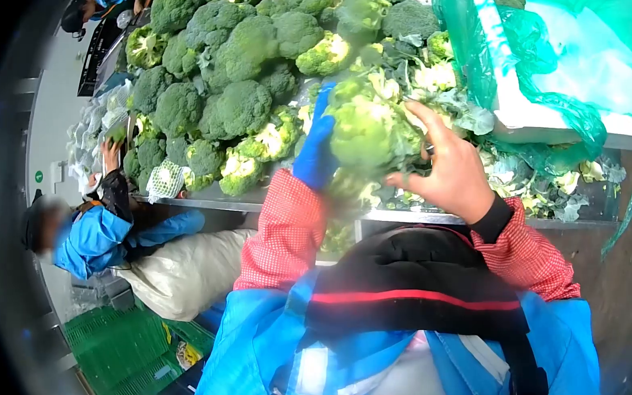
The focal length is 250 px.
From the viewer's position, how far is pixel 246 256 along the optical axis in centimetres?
37.4

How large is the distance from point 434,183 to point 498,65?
176 mm

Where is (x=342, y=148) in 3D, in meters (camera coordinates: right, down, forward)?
(0.032, -0.061, 0.302)

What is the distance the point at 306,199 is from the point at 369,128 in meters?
0.134

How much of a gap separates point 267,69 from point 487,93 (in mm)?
418

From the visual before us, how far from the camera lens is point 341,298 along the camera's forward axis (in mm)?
233

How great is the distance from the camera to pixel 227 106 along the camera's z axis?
1.478 feet

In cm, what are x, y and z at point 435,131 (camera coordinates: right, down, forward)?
(12.4, -7.1, 23.3)

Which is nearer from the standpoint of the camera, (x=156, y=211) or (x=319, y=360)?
(x=319, y=360)

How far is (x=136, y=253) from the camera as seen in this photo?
3.183 feet

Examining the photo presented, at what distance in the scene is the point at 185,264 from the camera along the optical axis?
1.082m

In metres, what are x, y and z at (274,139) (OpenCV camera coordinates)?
(-0.091, -0.125, 0.522)

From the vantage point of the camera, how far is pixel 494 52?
204 mm

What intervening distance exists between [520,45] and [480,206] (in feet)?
0.761

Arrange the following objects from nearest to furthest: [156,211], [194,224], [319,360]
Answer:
[319,360]
[156,211]
[194,224]

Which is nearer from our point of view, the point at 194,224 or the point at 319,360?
the point at 319,360

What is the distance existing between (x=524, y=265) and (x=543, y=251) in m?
0.031

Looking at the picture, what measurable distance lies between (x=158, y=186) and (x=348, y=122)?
2.321ft

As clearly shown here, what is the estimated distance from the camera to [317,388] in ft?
0.477

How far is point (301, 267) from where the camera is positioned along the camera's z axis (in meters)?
0.373

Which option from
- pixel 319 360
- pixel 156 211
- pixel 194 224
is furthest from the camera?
pixel 194 224

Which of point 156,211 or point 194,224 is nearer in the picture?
point 156,211

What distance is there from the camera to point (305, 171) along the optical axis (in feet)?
1.142
